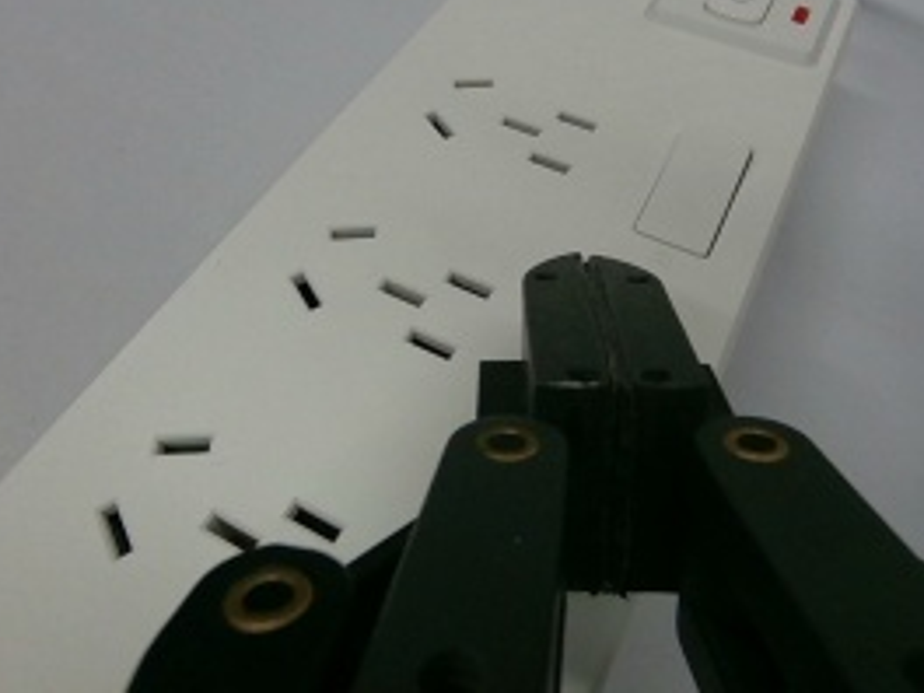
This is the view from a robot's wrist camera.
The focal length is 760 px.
- How broad is the blank white panel at (694, 197)? Roughly is fine.
- My estimate is 14 mm.
- Camera distance of the strip at (355, 288)? Roughly is fine.
- I'd estimate 124 mm.
- The switch at (736, 1) is how far from the strip at (355, 288)? Roughly is fine.
- 107 mm
- Estimate the distance between the camera and the blank white panel at (694, 197). Roughly is fine.
- 136 mm or so.
